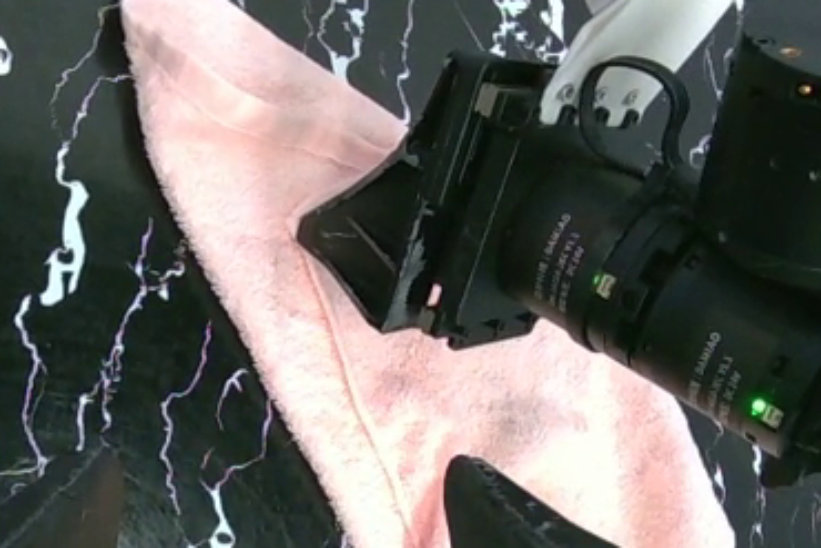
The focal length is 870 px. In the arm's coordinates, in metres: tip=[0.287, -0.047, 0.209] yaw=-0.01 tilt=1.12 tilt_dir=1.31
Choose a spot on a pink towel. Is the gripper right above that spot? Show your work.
Pink towel: at (254, 134)
Spot straight below the gripper: (34, 509)
Gap right in the picture ≈ 0.078 m
Gap up in the picture ≈ 0.162 m
Picture right, in the arm's axes = (cos(yaw), sin(yaw)) = (cos(-0.01), sin(-0.01)) = (1.000, -0.010)
Picture up, in the arm's axes = (-sin(yaw), cos(yaw)) = (0.010, 1.000)
Move = gap right × picture right + gap up × picture up = 0.078 × (1.000, -0.010) + 0.162 × (0.010, 1.000) = (0.080, 0.161) m
Goal = tip + move = (0.287, -0.047) + (0.080, 0.161) = (0.367, 0.114) m
Distance to move = √(0.080² + 0.161²) = 0.180 m
Lined up (within 0.02 m)? 0.180 ≥ 0.02, so no
